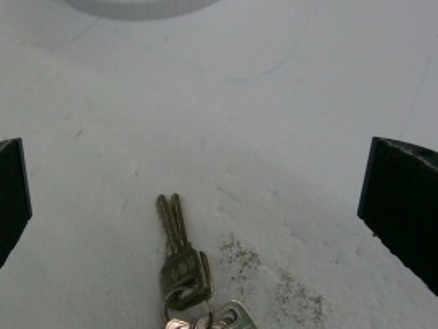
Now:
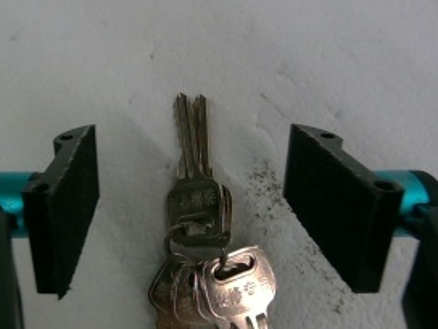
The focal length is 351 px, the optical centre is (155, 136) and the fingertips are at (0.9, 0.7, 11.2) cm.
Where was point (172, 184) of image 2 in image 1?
[162, 263]
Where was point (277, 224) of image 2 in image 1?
[250, 283]
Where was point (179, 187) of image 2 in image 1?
[168, 263]
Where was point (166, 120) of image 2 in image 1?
[152, 216]
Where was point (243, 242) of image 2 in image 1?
[226, 301]
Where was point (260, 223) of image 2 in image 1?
[236, 284]
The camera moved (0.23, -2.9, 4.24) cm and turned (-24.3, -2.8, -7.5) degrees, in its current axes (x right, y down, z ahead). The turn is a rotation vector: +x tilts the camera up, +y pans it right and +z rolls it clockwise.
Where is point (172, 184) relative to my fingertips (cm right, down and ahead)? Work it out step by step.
Match in image 1: (162, 263)
Lens distortion: small
Without the rotation = (162, 263) rotated by (24.3, 2.8, 7.5) degrees = (172, 110)
Shift in y = 110 - 184 = -74 px
Pixels from centre = 110 - 136 = -26 px
Depth = (focal length * move down - pixels from centre * move ahead) / shift = (351 * (-2.9) - (-26) * 4.24) / (-74) = (-1017.9 - (-110.24)) / (-74) = -907.66 / (-74) = 12.3 cm
Right of the camera = (x - centre x) * depth / focal length = (172 - 155) * 12.3 / 351 = 0.6 cm
Down from the camera = (y - centre y) * depth / focal length = (184 - 136) * 12.3 / 351 = 1.7 cm
Offset = (right, down, depth) - fingertips = (0.6, 1.7, 12.3) - (0.9, 0.7, 11.2) = (-0.3, 1.0, 1.1) cm
Between the fingers? maybe
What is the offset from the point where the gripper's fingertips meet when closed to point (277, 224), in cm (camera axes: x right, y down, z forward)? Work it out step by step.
Match in image 1: (250, 283)
Lens distortion: small
Without the rotation = (250, 283) rotated by (24.3, 2.8, 7.5) degrees = (251, 139)
Shift in y = 139 - 224 = -85 px
Pixels from centre = 139 - 136 = 3 px
Depth = (focal length * move down - pixels from centre * move ahead) / shift = (351 * (-2.9) - 3 * 4.24) / (-85) = (-1017.9 - 12.72) / (-85) = -1030.62 / (-85) = 12.1 cm
Right of the camera = (x - centre x) * depth / focal length = (277 - 155) * 12.1 / 351 = 4.2 cm
Down from the camera = (y - centre y) * depth / focal length = (224 - 136) * 12.1 / 351 = 3.0 cm
Offset = (right, down, depth) - fingertips = (4.2, 3.0, 12.1) - (0.9, 0.7, 11.2) = (3.3, 2.3, 0.9) cm
Between the fingers? no
